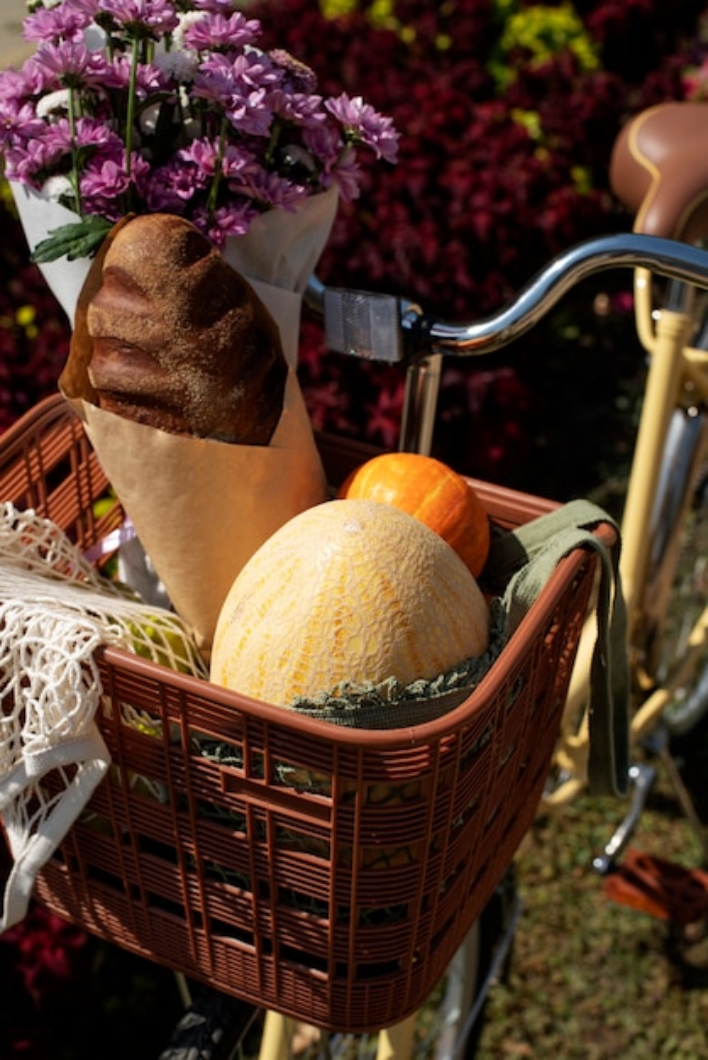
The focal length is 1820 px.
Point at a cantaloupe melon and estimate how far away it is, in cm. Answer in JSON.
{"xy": [348, 605], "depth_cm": 103.0}
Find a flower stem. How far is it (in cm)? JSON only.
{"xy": [131, 105], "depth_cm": 111.2}
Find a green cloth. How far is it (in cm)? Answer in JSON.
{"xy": [507, 613], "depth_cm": 111.3}
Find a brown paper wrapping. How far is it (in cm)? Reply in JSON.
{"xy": [195, 483], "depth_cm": 112.0}
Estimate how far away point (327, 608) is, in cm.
103.1
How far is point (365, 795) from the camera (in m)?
0.998
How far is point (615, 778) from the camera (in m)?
1.234
